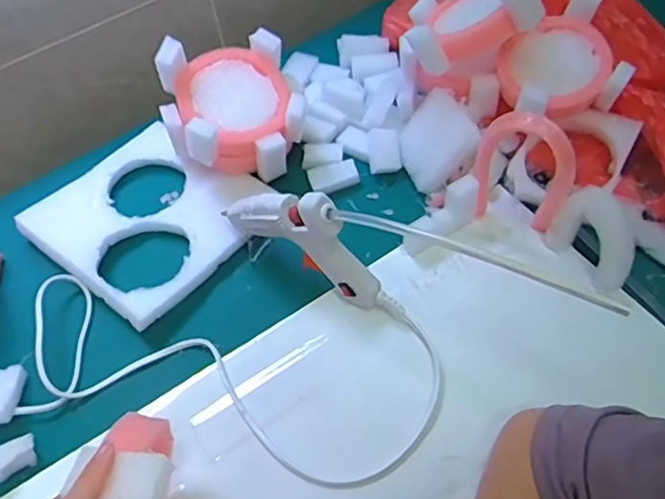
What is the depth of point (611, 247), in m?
0.48
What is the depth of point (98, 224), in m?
0.55
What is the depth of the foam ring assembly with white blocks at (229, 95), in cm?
56.4
